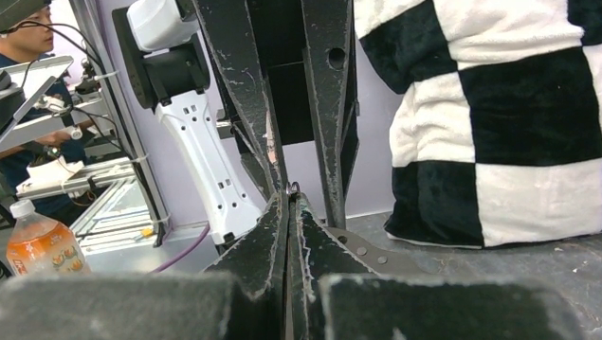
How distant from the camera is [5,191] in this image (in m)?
1.681

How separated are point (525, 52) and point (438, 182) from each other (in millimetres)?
217

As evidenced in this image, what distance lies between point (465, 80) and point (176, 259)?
0.584 m

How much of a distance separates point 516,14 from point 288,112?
0.447 m

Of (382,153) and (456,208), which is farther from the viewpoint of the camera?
(382,153)

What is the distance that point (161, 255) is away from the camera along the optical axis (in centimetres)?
80.4

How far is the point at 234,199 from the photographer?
520 mm

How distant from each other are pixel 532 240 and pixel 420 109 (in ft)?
0.819

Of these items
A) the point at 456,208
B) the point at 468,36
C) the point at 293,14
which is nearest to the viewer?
the point at 293,14

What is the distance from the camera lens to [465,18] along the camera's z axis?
1.748 ft

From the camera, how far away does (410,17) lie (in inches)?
22.56

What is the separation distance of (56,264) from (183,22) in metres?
0.473

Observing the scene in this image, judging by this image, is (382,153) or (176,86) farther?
(382,153)

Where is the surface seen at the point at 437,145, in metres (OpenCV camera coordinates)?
(0.208, -0.038, 0.627)

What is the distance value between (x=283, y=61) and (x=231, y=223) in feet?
1.150

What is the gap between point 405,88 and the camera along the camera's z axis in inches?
26.00

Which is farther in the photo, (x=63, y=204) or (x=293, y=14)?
(x=63, y=204)

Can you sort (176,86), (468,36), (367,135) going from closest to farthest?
(176,86)
(468,36)
(367,135)

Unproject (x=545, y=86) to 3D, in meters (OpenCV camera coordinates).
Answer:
(0.318, -0.109, 0.531)

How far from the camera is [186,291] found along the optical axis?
0.033m

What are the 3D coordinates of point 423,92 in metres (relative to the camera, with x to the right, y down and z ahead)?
(0.186, -0.118, 0.621)

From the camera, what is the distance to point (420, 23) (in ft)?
1.859

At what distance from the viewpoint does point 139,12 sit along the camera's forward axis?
44.0cm
